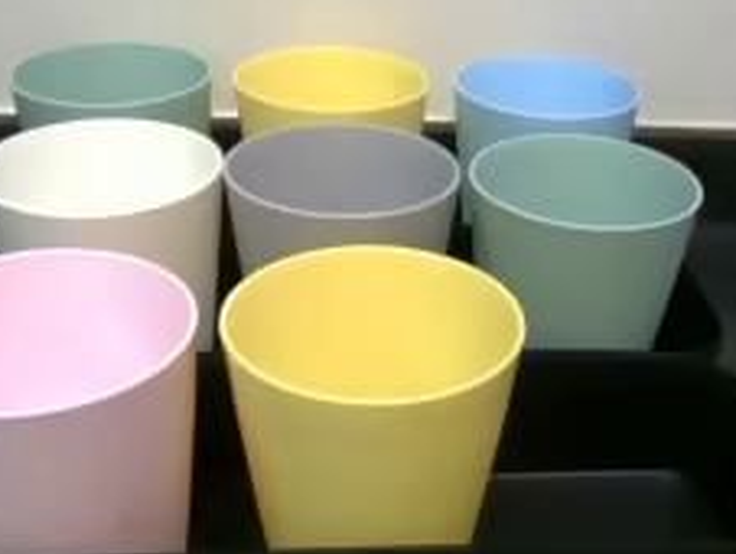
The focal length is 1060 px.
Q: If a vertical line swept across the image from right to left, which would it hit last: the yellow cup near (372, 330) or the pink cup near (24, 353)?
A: The pink cup
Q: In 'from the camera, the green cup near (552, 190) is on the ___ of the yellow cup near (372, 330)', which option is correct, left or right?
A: Right
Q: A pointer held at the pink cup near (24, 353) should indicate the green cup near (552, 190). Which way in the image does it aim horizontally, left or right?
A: Right
